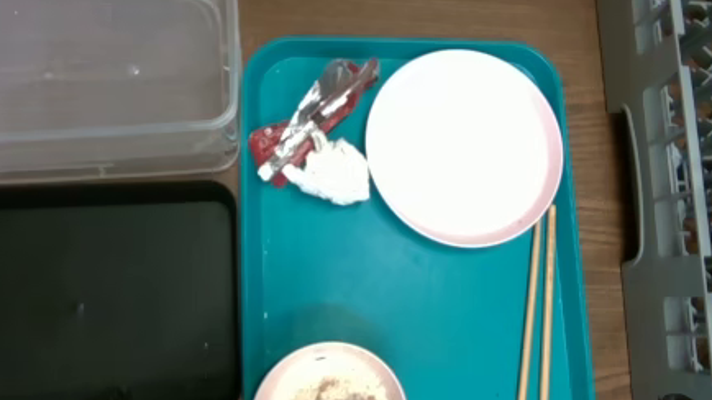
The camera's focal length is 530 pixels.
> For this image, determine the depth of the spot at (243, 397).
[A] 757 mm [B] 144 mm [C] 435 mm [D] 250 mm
[C]
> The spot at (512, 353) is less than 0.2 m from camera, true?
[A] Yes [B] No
[B]
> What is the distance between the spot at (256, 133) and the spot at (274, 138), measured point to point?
18 mm
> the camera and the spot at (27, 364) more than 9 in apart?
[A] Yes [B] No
[A]
